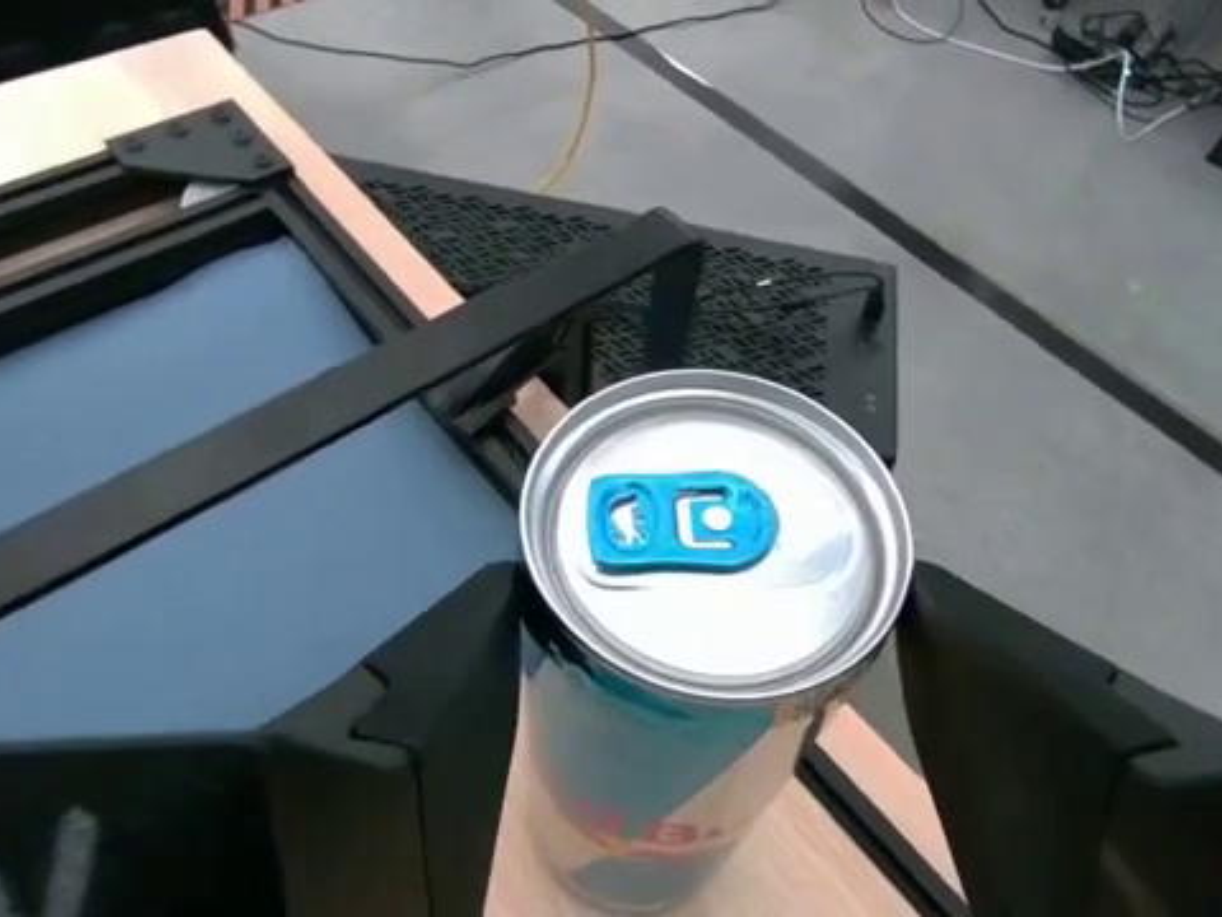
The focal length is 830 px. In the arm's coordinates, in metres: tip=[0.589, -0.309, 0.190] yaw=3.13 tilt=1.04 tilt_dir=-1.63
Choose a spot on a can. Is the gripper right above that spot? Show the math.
Can: at (706, 599)
Going straight down, the gripper lands at: (721, 602)
Gap right in the picture ~ -0.004 m
Gap up in the picture ~ -0.005 m
Picture right, in the arm's axes = (cos(yaw), sin(yaw)) = (cos(3.13), sin(3.13)) = (-1.000, 0.012)
Picture up, in the arm's axes = (-sin(yaw), cos(yaw)) = (-0.012, -1.000)
Move = gap right * picture right + gap up * picture up = -0.004 * (-1.000, 0.012) + (-0.005) * (-0.012, -1.000) = (0.004, 0.005) m
Goal = tip + move = (0.589, -0.309) + (0.004, 0.005) = (0.593, -0.304) m
Length of the move = sqrt(0.004**2 + 0.005**2) = 0.006 m
Lined up (within 0.02 m)? 0.006 < 0.02, so yes
